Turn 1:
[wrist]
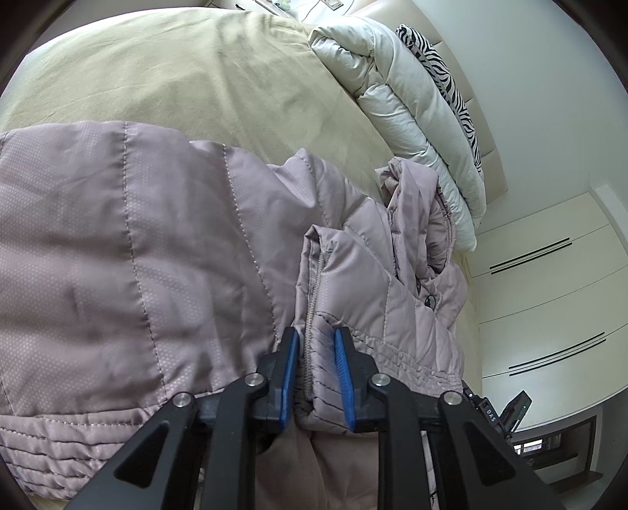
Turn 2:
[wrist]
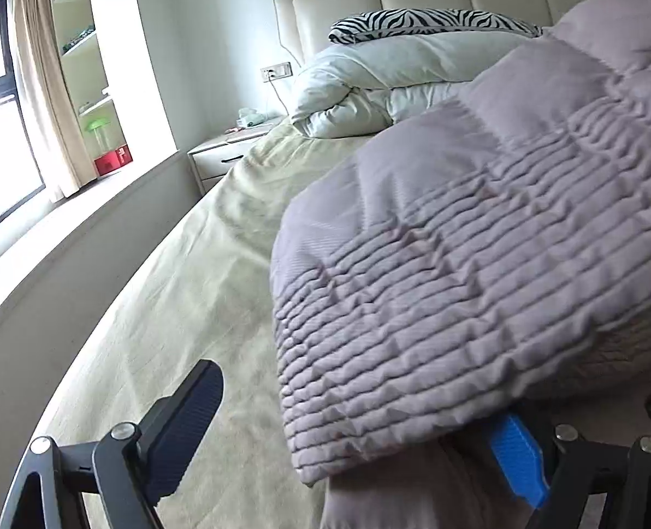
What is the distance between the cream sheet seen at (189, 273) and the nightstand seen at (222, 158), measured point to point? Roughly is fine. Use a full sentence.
The estimated distance from the nightstand seen at (222, 158) to the cream sheet seen at (189, 273) is 133 cm.
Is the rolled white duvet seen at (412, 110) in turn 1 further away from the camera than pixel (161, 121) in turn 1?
yes
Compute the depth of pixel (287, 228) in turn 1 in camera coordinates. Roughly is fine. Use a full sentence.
Along the camera's viewing axis, pixel (287, 228) in turn 1 is 13 cm out.
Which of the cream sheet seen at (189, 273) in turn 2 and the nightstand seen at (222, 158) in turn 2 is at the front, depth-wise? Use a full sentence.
Comparing the cream sheet seen at (189, 273) in turn 2 with the nightstand seen at (222, 158) in turn 2, the nearer to the camera is the cream sheet.
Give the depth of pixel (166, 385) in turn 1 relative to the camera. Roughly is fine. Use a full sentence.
By my estimate, pixel (166, 385) in turn 1 is 7 cm from the camera.
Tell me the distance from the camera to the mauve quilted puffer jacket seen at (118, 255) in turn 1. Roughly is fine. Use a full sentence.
The distance between the lens and the mauve quilted puffer jacket seen at (118, 255) in turn 1 is 7 cm.
